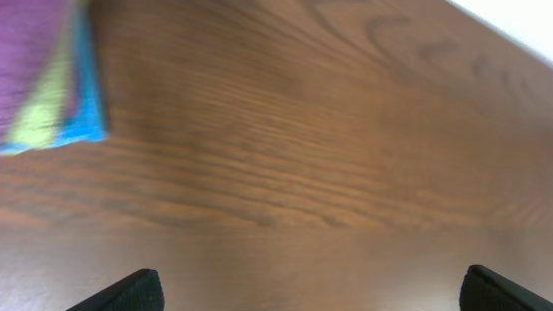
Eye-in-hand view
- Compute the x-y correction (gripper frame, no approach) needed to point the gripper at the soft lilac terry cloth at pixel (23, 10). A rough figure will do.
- 20 cm left, then 7 cm up.
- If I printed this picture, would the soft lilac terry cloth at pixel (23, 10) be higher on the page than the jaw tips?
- Yes.
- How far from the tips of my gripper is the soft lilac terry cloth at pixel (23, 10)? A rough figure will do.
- About 28 cm.
